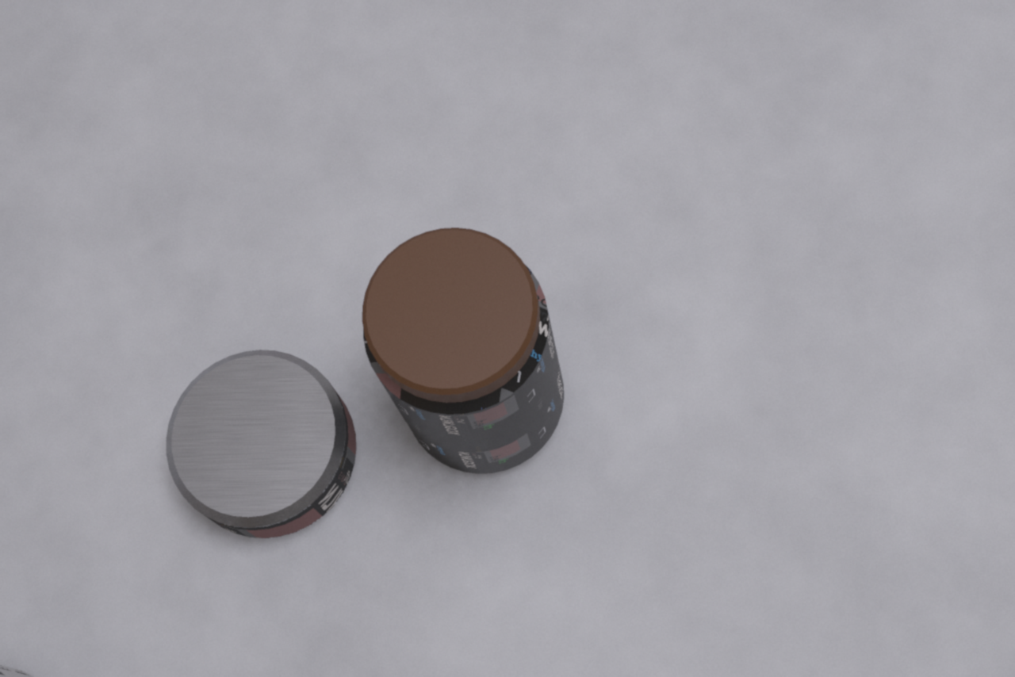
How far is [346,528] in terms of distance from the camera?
70.1 centimetres

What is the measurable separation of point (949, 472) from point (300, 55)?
15.38 inches

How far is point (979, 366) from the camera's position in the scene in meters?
0.696

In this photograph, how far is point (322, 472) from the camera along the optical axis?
0.674m

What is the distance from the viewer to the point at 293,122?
77.1 cm

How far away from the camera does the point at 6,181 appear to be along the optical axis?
0.777m

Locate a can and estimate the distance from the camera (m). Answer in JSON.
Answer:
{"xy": [261, 444], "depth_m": 0.681}

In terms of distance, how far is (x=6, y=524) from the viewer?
2.355 ft

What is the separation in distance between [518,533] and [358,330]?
0.130 meters

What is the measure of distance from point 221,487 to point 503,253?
184 mm

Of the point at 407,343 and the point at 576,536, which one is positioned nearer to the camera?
the point at 407,343

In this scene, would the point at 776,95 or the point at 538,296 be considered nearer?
the point at 538,296

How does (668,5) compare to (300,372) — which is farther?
(668,5)

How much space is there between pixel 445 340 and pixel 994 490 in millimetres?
273

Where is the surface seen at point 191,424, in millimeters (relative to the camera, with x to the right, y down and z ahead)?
(-147, 40, 688)

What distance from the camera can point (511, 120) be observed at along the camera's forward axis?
0.759 meters

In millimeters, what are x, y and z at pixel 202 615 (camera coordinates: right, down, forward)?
(-143, 130, 695)

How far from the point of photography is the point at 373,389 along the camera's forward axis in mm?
721
